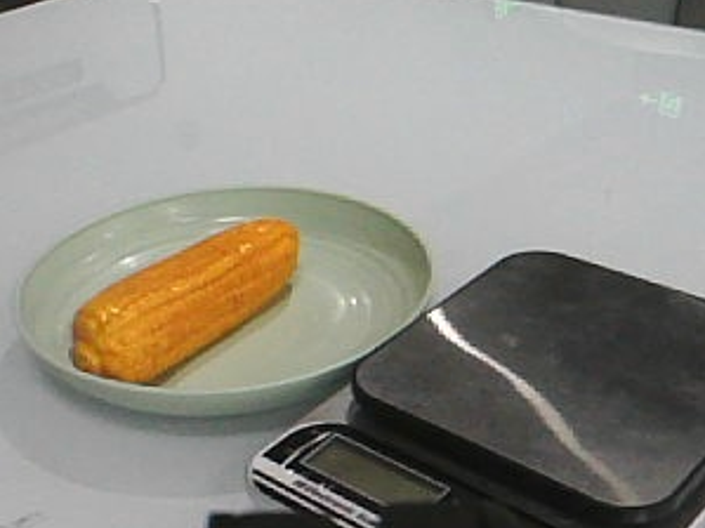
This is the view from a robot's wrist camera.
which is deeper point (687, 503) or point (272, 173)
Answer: point (272, 173)
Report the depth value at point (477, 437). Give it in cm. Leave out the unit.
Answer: 41.8
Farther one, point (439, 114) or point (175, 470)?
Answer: point (439, 114)
